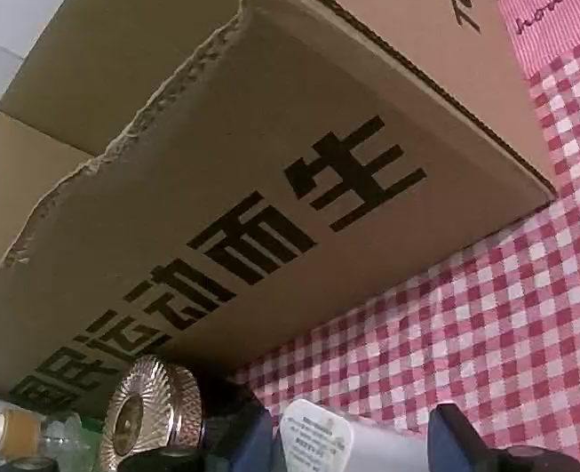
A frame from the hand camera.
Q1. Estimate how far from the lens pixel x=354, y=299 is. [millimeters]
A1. Approx. 237 mm

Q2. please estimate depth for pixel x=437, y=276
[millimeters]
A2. Approx. 215 mm

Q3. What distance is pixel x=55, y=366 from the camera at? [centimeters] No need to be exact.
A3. Approx. 28 cm

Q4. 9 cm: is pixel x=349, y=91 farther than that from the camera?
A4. Yes

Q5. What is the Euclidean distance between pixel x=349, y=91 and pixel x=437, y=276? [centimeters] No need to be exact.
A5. Approx. 8 cm

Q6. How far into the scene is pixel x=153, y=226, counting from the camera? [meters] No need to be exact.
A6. Approx. 0.20 m

